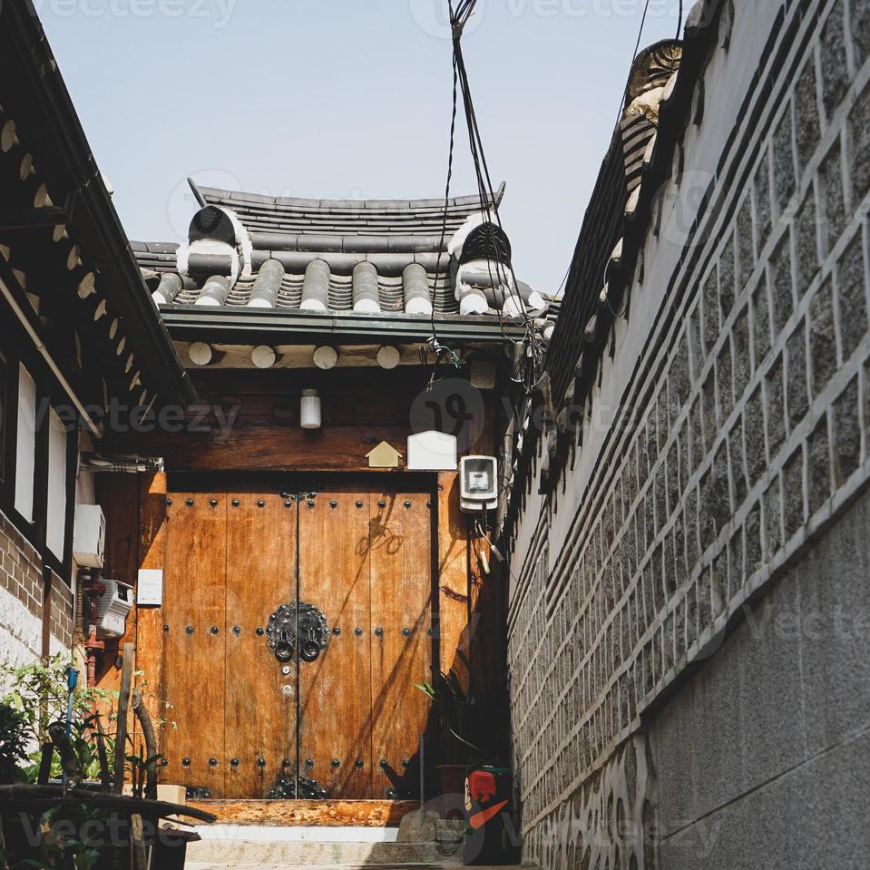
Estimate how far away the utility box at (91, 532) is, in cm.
868.8
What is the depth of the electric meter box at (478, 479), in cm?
897.7
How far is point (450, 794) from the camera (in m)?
8.34
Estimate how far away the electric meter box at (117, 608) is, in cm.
881.2
